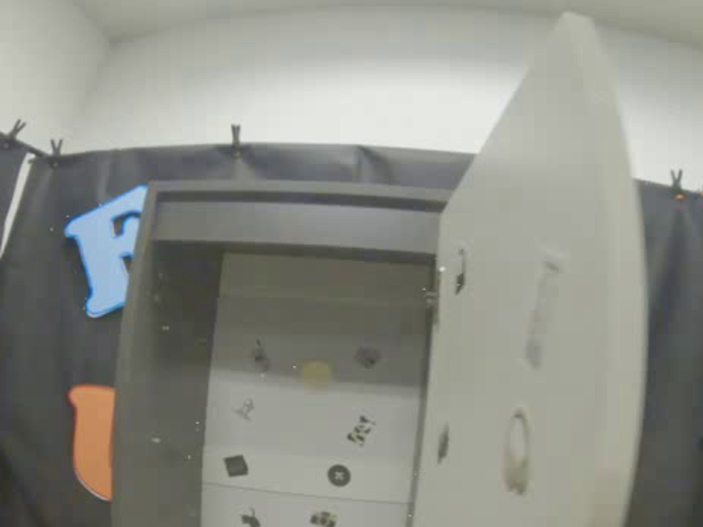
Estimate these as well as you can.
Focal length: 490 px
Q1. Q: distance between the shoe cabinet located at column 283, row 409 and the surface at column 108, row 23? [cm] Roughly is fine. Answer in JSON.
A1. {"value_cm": 214}

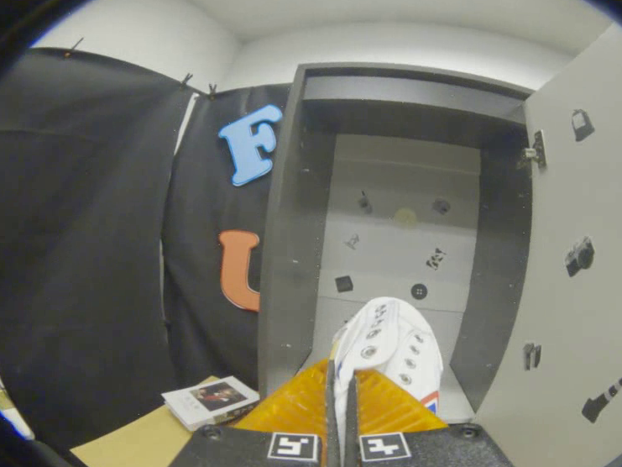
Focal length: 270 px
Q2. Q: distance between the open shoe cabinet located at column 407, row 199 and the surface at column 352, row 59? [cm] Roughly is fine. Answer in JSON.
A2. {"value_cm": 106}

